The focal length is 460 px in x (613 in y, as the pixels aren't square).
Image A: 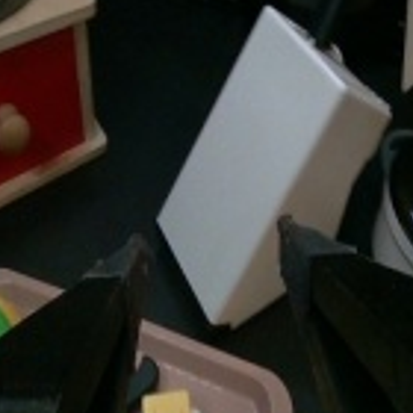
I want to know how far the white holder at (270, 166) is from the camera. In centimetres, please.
approximately 27.4 cm
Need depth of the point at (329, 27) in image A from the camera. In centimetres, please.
approximately 26.9 cm
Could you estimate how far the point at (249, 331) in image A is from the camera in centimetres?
approximately 31.8 cm
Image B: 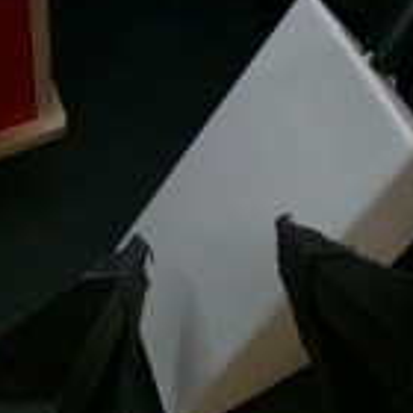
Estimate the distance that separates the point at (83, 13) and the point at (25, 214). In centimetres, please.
approximately 14.6 cm
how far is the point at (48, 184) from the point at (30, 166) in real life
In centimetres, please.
approximately 1.5 cm
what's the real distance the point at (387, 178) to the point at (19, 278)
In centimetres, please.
approximately 18.9 cm
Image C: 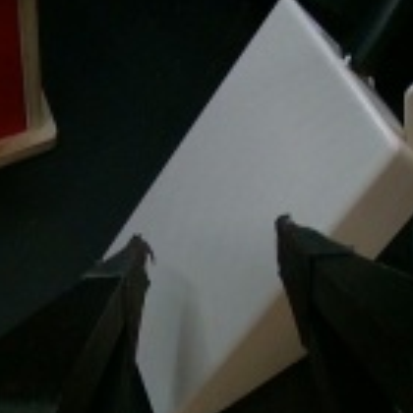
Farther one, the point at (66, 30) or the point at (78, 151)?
the point at (66, 30)
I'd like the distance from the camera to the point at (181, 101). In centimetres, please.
approximately 33.9 cm
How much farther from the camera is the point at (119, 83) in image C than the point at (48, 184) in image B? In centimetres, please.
5.6 cm
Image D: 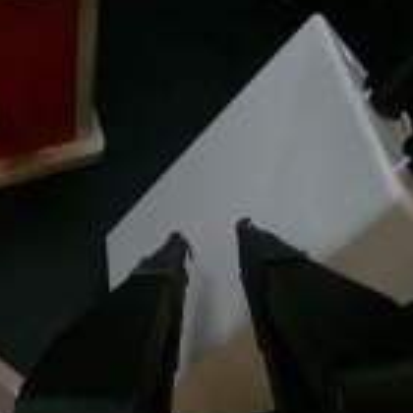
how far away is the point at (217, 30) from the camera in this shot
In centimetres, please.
approximately 38.1 cm
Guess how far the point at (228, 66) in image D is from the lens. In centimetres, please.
approximately 36.5 cm
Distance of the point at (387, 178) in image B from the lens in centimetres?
approximately 16.2 cm
